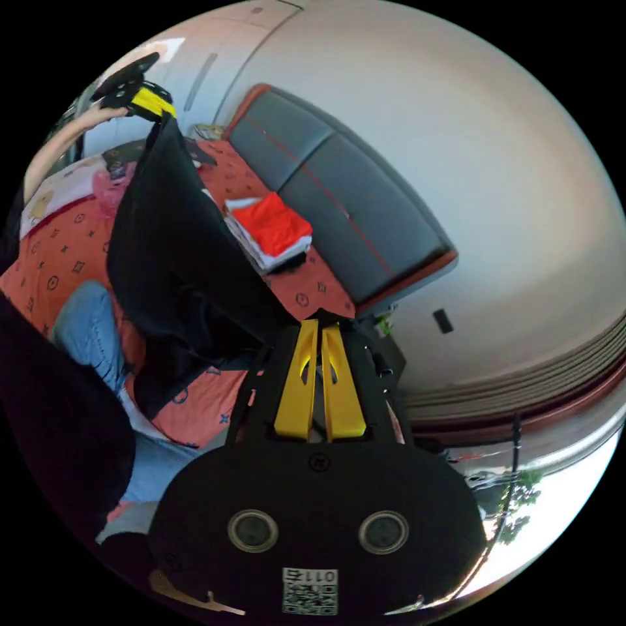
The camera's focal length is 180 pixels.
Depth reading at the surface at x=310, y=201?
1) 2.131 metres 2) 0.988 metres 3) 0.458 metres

2)

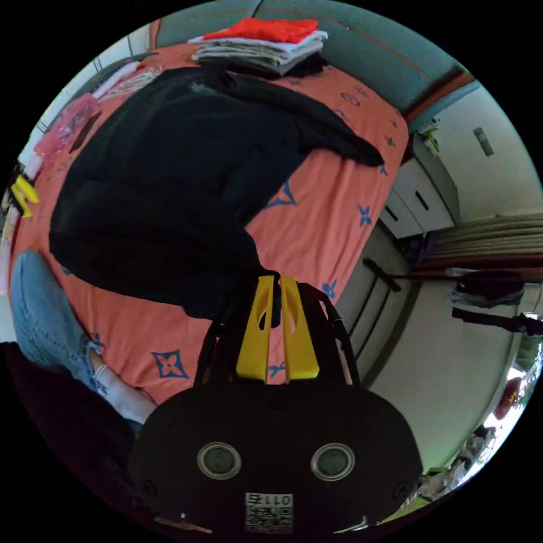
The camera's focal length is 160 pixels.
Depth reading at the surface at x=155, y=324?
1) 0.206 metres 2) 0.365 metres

1)

